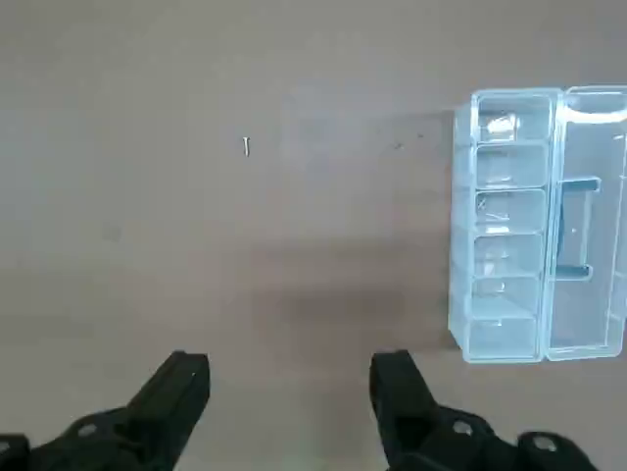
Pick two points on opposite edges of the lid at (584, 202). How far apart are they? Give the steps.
Actual size ≈ 36.1 cm
Endpoints: (584, 86), (584, 356)
Size in the image = 356 - 86 = 270 px
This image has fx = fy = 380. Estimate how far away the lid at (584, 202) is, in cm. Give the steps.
Depth = focal length · actual size / size in the image = 380 · 36.1 / 270 = 50.8 cm
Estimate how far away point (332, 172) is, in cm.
57.3
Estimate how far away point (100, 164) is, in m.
0.581
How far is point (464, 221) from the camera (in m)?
0.510
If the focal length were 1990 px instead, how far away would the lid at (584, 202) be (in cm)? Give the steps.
Depth = focal length · actual size / size in the image = 1990 · 36.1 / 270 = 266.1 cm
